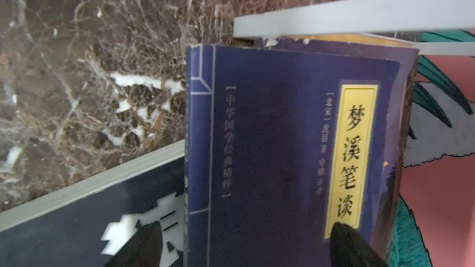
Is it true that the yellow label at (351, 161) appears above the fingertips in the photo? Yes
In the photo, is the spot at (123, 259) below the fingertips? Yes
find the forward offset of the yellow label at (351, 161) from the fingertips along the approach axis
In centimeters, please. Roughly 5.5 centimeters
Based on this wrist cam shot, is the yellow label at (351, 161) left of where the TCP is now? No
